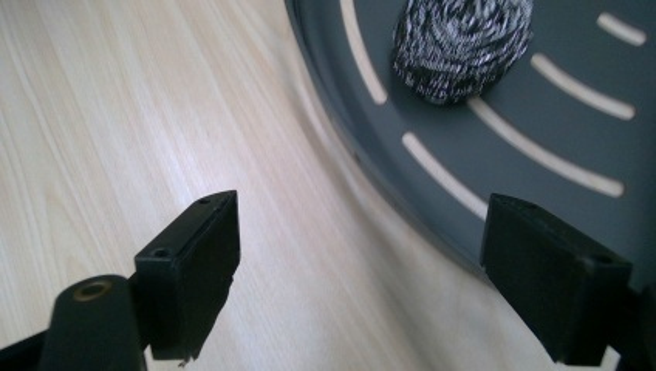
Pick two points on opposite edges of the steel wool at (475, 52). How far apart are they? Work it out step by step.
Real span ≈ 5.7 cm
Opposite edges: (393, 52), (523, 52)
Apparent span = 523 - 393 = 130 px
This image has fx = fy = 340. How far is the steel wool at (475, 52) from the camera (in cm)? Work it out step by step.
Distance from the camera = focal length × real span / apparent span = 340 × 5.7 / 130 = 14.9 cm
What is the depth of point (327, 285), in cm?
17.3
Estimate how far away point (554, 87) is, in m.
0.175
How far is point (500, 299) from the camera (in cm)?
16.3
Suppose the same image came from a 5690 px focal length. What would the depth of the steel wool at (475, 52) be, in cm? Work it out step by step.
Distance from the camera = focal length × real span / apparent span = 5690 × 5.7 / 130 = 249.5 cm
